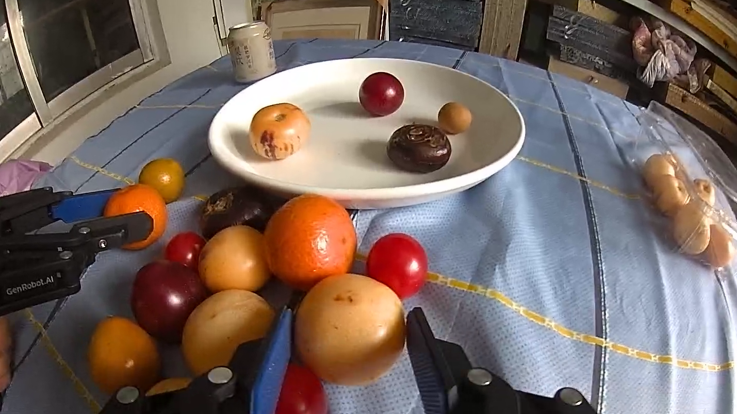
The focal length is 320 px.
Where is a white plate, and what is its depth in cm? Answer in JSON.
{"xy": [343, 178], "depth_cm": 21.5}
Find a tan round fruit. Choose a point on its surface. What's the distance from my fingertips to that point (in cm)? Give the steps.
Where the fingertips would meet: pixel (351, 325), depth: about 12.9 cm
Tan round fruit: pixel (351, 330), depth: about 10.7 cm
Forward = object depth - fingertip depth = 10.7 - 12.9 = -2.2 cm
Right of the fingertips: about 0.0 cm
Down from the fingertips: about -0.5 cm
Distance = sqrt(forward^2 + right^2 + down^2) = sqrt((-2.2)^2 + 0.0^2 + (-0.5)^2) = 2.3 cm
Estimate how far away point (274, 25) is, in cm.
126.0
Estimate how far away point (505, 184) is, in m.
0.208
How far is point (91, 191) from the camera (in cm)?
26.2
